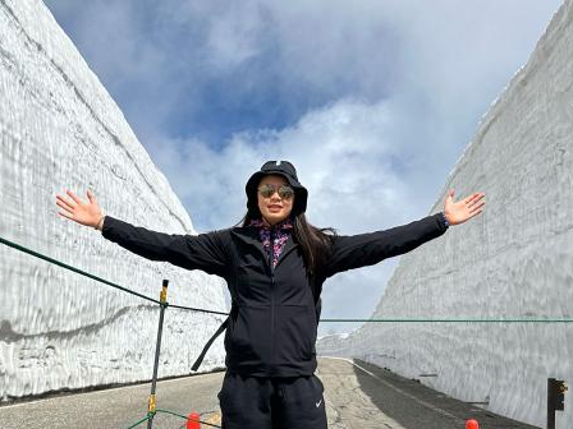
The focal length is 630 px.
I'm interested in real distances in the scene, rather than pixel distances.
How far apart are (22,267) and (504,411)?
7611 millimetres

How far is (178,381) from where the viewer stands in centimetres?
1466

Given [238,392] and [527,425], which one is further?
[527,425]

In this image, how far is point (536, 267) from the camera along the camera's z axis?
376 inches

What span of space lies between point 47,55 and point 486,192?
9.47 meters

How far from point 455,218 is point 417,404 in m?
8.32

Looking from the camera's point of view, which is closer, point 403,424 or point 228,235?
point 228,235

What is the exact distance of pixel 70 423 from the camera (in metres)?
6.12

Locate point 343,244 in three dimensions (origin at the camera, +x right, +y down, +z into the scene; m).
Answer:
(0.24, 0.13, 2.70)

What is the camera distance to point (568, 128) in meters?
8.79

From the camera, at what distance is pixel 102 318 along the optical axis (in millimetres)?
12876

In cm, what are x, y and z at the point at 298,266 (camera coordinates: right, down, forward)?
(5, 21, 255)

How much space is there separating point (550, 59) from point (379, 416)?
628 cm

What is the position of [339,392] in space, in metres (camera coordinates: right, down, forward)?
(0.96, 3.25, 11.43)

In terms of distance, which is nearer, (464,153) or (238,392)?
(238,392)

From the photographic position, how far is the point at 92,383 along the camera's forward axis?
38.8ft

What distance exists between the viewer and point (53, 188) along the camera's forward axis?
10.9 m

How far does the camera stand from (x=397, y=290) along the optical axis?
28862 mm

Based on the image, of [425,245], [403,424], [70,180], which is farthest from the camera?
[425,245]

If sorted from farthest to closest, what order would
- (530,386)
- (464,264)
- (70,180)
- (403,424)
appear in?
(464,264)
(70,180)
(530,386)
(403,424)

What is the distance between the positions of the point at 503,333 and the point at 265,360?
30.6 feet

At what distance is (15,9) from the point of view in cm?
1023

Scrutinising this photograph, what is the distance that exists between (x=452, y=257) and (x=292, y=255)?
48.9ft
